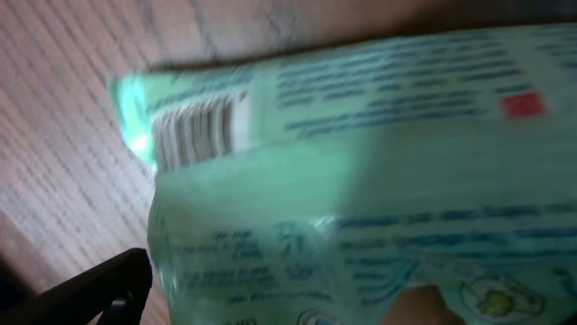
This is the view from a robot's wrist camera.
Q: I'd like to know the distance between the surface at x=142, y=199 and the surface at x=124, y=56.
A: 0.046 meters.
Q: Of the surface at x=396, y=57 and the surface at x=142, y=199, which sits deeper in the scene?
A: The surface at x=142, y=199.
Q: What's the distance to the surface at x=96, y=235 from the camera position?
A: 0.108 meters.
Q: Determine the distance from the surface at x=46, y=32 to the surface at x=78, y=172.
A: 0.043 meters.
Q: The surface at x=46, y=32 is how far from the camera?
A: 0.081 meters.
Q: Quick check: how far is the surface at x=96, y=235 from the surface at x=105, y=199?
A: 0.017 meters.
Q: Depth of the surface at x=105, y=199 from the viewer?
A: 0.101 meters.
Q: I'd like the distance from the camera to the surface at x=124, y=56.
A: 0.082 meters.
